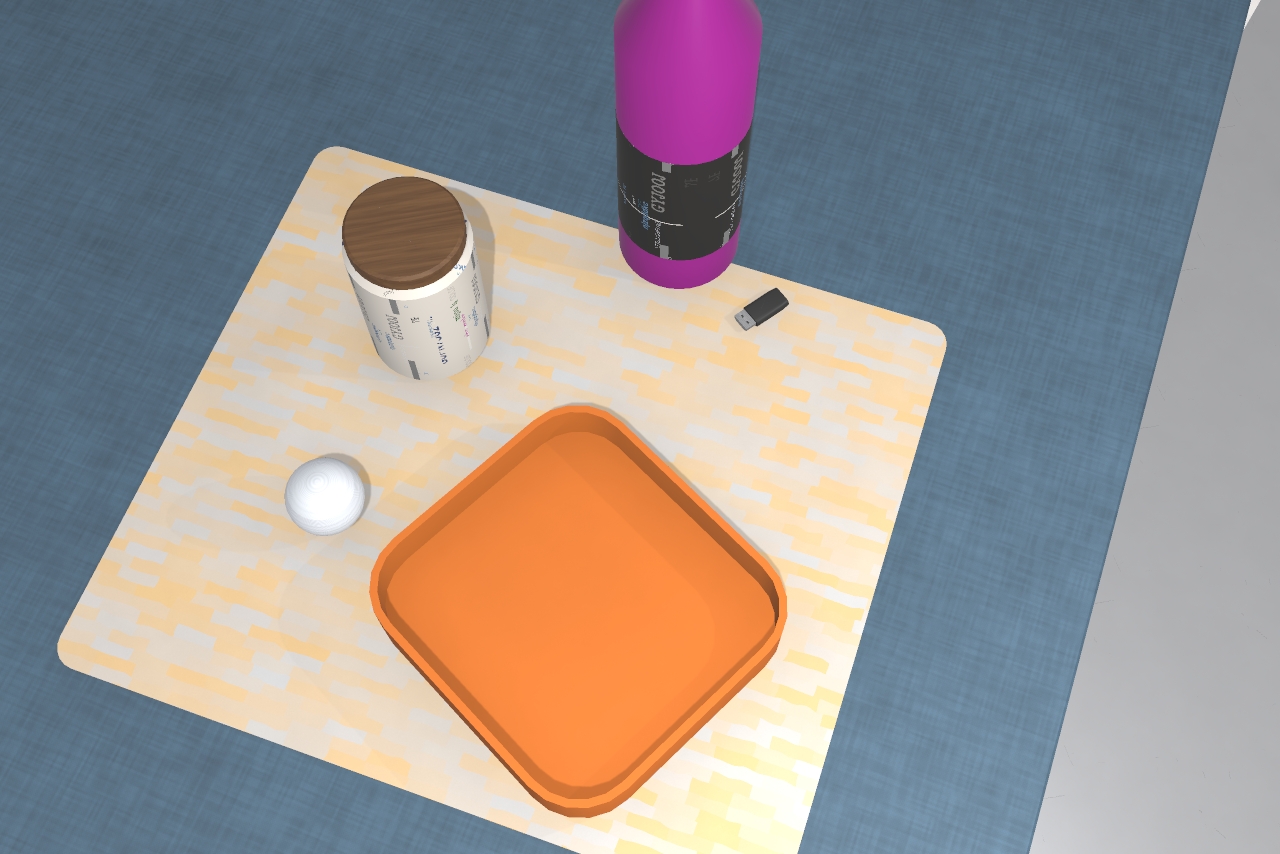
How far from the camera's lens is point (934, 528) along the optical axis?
969 mm

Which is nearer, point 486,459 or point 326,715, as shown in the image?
point 326,715

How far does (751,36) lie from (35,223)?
0.568m

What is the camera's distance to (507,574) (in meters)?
0.951

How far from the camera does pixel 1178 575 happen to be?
6.179ft

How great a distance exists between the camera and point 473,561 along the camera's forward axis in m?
0.955

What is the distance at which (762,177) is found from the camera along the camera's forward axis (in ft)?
3.562

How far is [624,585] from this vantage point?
948mm

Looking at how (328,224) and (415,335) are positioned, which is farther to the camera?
(328,224)

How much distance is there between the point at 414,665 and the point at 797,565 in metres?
0.258

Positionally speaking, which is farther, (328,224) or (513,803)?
(328,224)

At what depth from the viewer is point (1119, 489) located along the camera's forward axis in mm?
981

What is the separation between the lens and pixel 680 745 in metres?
0.897

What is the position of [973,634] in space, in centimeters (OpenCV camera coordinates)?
(21.7, 13.5, 93.9)

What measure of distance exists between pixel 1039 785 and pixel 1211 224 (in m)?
1.439

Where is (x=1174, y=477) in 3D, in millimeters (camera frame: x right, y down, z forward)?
(720, 68, 1941)

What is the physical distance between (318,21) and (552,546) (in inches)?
19.12
